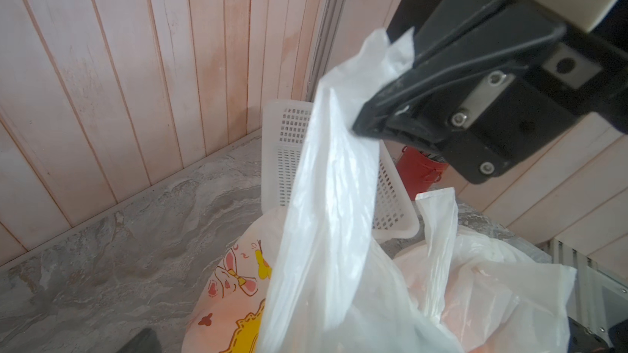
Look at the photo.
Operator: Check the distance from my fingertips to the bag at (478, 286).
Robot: 36.6 cm.
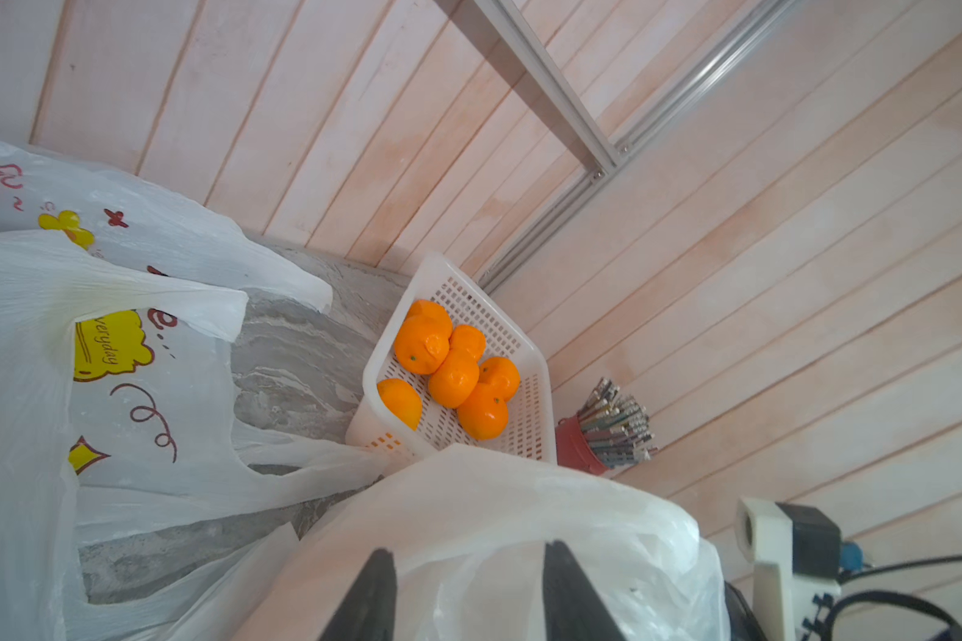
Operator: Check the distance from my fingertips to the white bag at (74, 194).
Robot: 43.9 cm.
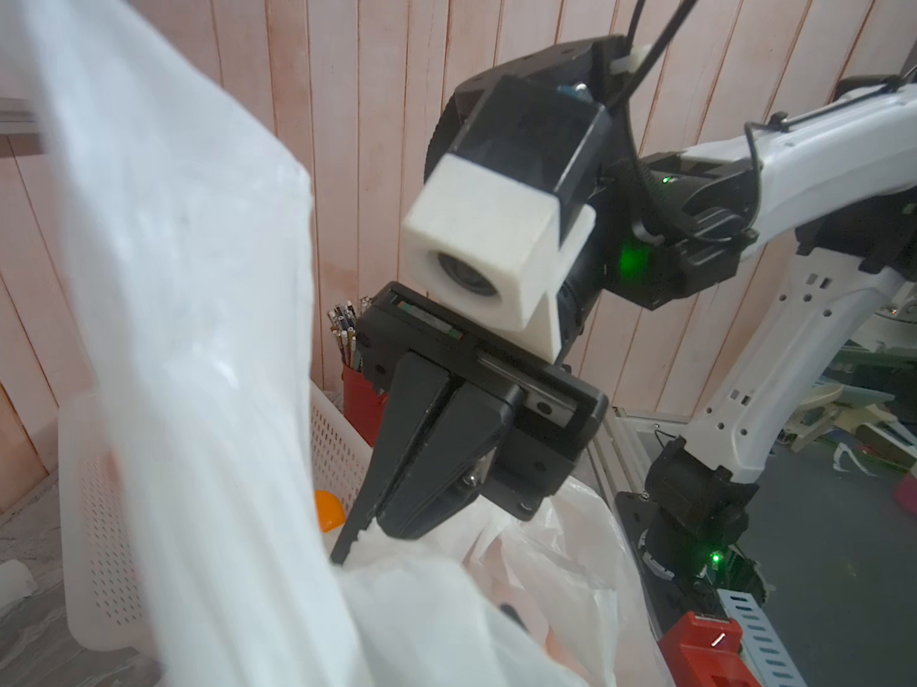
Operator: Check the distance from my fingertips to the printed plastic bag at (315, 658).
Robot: 2.6 cm.
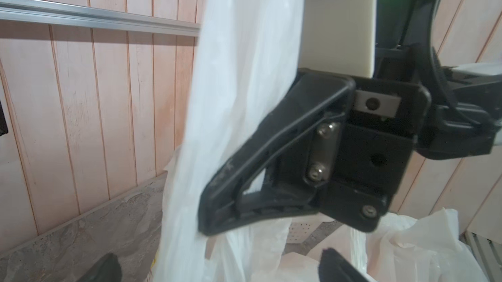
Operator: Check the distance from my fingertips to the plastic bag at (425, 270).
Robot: 40.5 cm.
